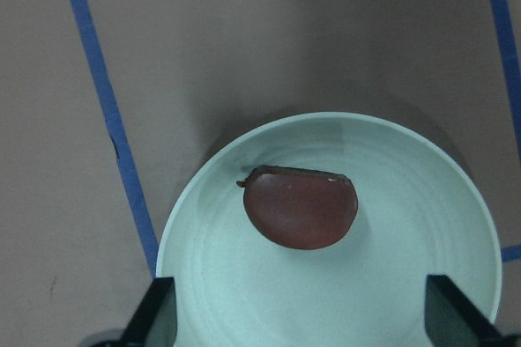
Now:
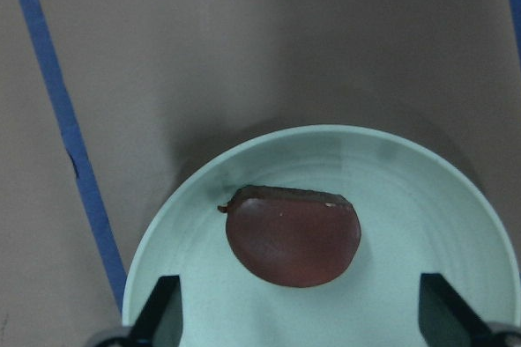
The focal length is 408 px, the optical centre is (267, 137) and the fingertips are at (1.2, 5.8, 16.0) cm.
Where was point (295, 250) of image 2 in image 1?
[302, 218]
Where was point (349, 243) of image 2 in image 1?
[348, 212]
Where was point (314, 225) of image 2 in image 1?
[318, 197]
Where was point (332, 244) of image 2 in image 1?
[333, 212]
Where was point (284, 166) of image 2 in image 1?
[294, 149]
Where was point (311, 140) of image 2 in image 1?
[317, 125]
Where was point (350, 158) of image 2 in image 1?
[351, 143]
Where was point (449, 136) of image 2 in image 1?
[439, 125]
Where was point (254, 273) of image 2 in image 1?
[267, 237]
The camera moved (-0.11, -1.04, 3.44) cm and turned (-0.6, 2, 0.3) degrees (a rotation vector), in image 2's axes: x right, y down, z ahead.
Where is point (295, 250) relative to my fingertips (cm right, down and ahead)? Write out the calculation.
Match in image 1: (302, 218)
Lens distortion: small
Without the rotation = (302, 218) rotated by (0.6, -2, -0.3) degrees = (288, 213)
Shift in y = 213 − 250 = -37 px
Pixels from centre = 213 − 137 = 76 px
Depth = (focal length × move down − pixels from centre × move ahead) / shift = (408 × (-1.04) − 76 × 3.44) / (-37) = (-424.32 − 261.44) / (-37) = -685.76 / (-37) = 18.5 cm
Right of the camera = (x − centre x) × depth / focal length = (295 − 267) × 18.5 / 408 = 1.3 cm
Down from the camera = (y − centre y) × depth / focal length = (250 − 137) × 18.5 / 408 = 5.1 cm
Offset = (right, down, depth) − fingertips = (1.3, 5.1, 18.5) − (1.2, 5.8, 16.0) = (0.1, -0.7, 2.5) cm
Would closing now pinch that exact spot? no
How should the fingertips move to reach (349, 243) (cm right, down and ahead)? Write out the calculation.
Match in image 1: (348, 212)
Lens distortion: small
Without the rotation = (348, 212) rotated by (0.6, -2, -0.3) degrees = (334, 207)
Shift in y = 207 − 243 = -36 px
Pixels from centre = 207 − 137 = 70 px
Depth = (focal length × move down − pixels from centre × move ahead) / shift = (408 × (-1.04) − 70 × 3.44) / (-36) = (-424.32 − 240.8) / (-36) = -665.12 / (-36) = 18.5 cm
Right of the camera = (x − centre x) × depth / focal length = (349 − 267) × 18.5 / 408 = 3.7 cm
Down from the camera = (y − centre y) × depth / focal length = (243 − 137) × 18.5 / 408 = 4.8 cm
Offset = (right, down, depth) − fingertips = (3.7, 4.8, 18.5) − (1.2, 5.8, 16.0) = (2.5, -1.0, 2.5) cm
Would closing now pinch that exact spot? no
